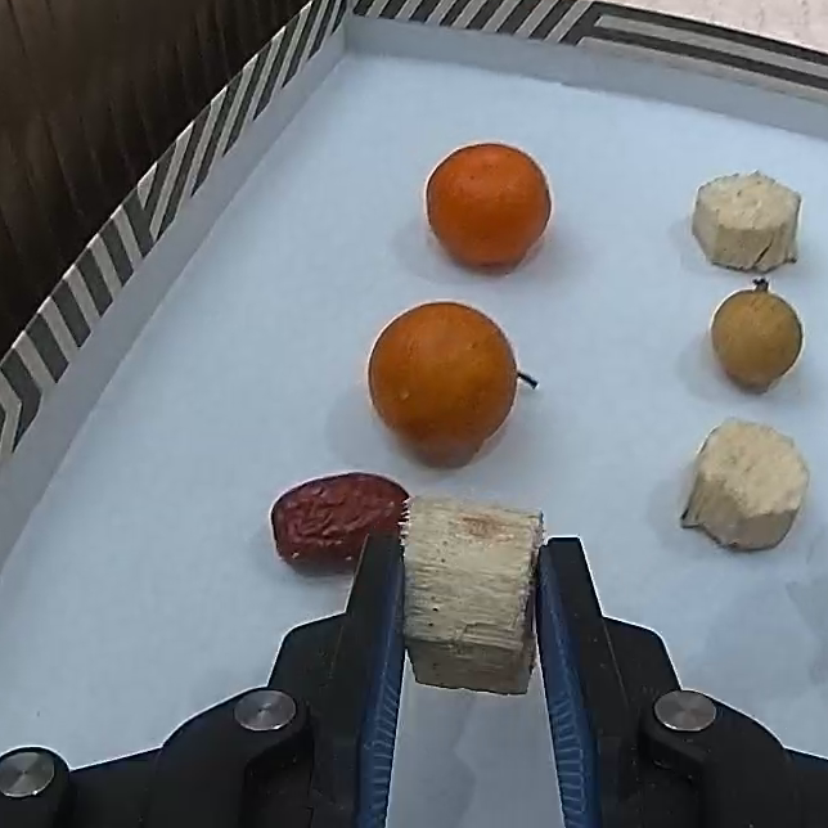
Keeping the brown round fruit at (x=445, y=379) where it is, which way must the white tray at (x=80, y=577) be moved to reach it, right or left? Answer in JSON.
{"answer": "right"}
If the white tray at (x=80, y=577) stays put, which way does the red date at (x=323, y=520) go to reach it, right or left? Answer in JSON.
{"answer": "left"}
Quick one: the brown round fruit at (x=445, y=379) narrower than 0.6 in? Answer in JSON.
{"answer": false}
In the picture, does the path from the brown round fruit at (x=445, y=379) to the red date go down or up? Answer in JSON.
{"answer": "down"}
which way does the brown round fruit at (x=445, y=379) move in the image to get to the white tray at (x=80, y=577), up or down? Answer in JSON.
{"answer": "down"}
